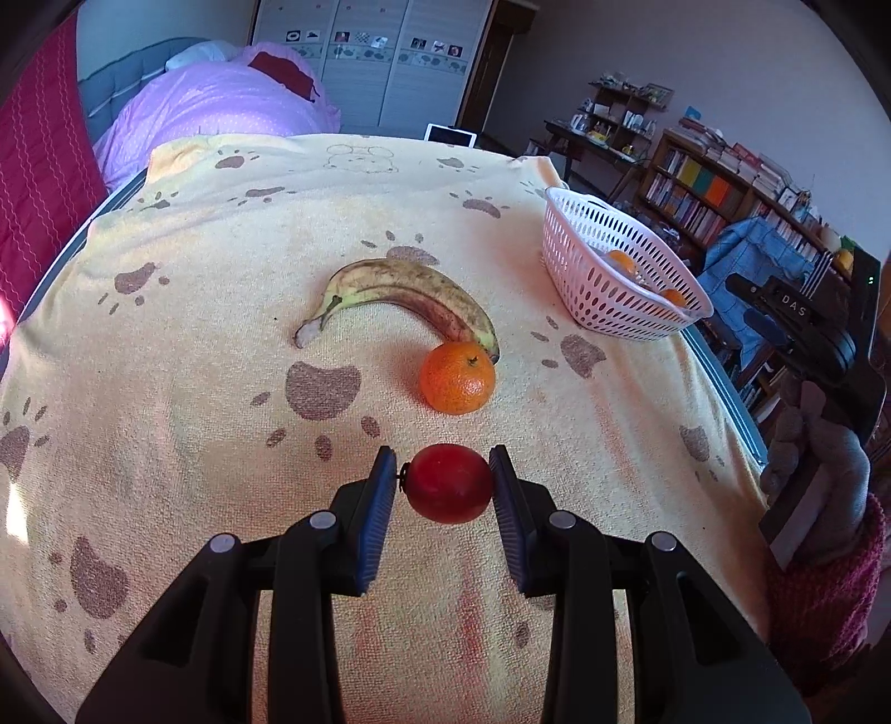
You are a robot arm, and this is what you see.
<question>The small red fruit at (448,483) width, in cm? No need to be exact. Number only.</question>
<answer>3</answer>
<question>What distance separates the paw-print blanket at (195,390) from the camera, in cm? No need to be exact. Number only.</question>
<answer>15</answer>
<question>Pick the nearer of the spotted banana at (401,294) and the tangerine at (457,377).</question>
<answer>tangerine</answer>
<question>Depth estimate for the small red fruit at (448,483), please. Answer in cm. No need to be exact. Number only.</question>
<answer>10</answer>
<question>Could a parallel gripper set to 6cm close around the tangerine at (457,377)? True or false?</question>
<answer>True.</answer>
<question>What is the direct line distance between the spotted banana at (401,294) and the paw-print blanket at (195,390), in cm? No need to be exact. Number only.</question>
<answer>14</answer>
